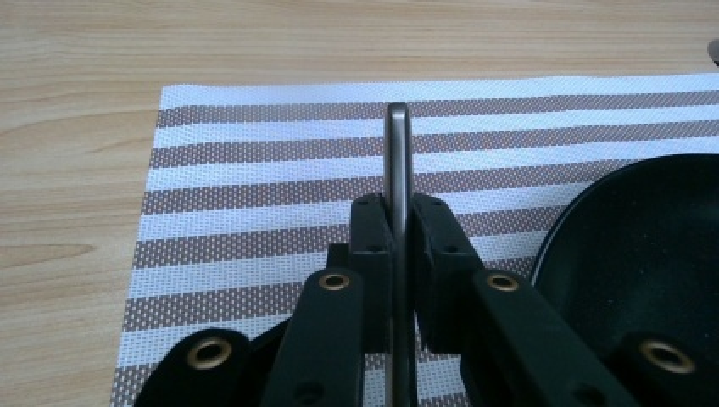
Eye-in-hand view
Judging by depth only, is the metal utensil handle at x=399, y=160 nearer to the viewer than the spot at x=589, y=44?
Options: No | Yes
Yes
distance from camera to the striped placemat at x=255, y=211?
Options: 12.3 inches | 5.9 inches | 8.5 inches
5.9 inches
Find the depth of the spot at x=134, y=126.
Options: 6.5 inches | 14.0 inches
6.5 inches
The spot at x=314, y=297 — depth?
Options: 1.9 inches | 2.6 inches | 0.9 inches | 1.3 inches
2.6 inches
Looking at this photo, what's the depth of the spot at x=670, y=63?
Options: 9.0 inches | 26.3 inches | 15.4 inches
9.0 inches
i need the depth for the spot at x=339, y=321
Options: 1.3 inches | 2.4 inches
2.4 inches
